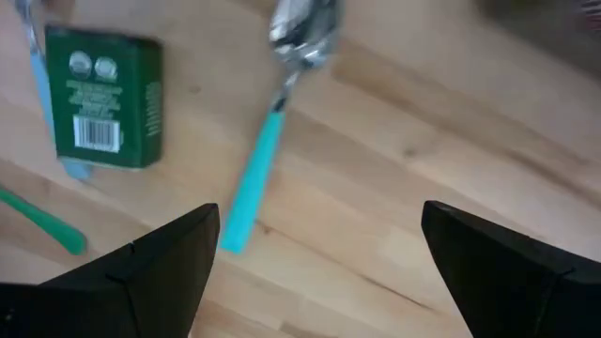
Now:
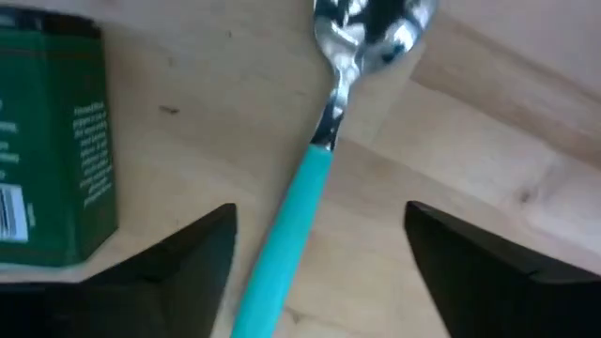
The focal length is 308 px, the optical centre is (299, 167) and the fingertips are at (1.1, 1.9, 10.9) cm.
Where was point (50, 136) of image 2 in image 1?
[136, 97]
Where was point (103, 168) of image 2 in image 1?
[157, 119]
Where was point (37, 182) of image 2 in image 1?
[127, 121]
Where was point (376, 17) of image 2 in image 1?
[308, 39]
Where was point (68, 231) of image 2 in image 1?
[138, 149]
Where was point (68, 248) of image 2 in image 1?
[137, 158]
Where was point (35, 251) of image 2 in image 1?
[121, 158]
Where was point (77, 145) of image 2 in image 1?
[146, 104]
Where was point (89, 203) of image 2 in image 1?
[148, 136]
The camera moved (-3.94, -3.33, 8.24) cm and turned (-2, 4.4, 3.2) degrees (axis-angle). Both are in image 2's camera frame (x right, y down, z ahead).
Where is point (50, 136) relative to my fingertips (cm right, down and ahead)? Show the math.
In image 1: (136, 97)
Lens distortion: small
With the camera's turn undone = (136, 97) rotated by (2, -4.4, -3.2) degrees = (99, 93)
Shift in x = 99 - 50 = 49 px
Pixels from centre = 99 - 299 = -200 px
Depth = (focal length × move right - pixels from centre × move ahead) / shift = (308 × (-3.94) - (-200) × 8.24) / 49 = (-1213.52 - (-1648)) / 49 = 434.48 / 49 = 8.9 cm
Right of the camera = (x - centre x) × depth / focal length = (50 - 299) × 8.9 / 308 = -7.2 cm
Down from the camera = (y - centre y) × depth / focal length = (136 - 167) × 8.9 / 308 = -0.9 cm
Offset = (right, down, depth) - fingertips = (-7.2, -0.9, 8.9) - (1.1, 1.9, 10.9) = (-8.3, -2.8, -2.0) cm
Is that point where the fingertips would close? no
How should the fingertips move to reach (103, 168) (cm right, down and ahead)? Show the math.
In image 1: (157, 119)
Lens distortion: small
With the camera's turn undone = (157, 119) rotated by (2, -4.4, -3.2) degrees = (123, 115)
Shift in y = 115 - 168 = -53 px
Pixels from centre = 115 - 167 = -52 px
Depth = (focal length × move down - pixels from centre × move ahead) / shift = (308 × (-3.33) - (-52) × 8.24) / (-53) = (-1025.64 - (-428.48)) / (-53) = -597.16 / (-53) = 11.3 cm
Right of the camera = (x - centre x) × depth / focal length = (103 - 299) × 11.3 / 308 = -7.2 cm
Down from the camera = (y - centre y) × depth / focal length = (168 - 167) × 11.3 / 308 = 0.0 cm
Offset = (right, down, depth) - fingertips = (-7.2, 0.0, 11.3) - (1.1, 1.9, 10.9) = (-8.3, -1.9, 0.4) cm
Is that point where the fingertips would close? no
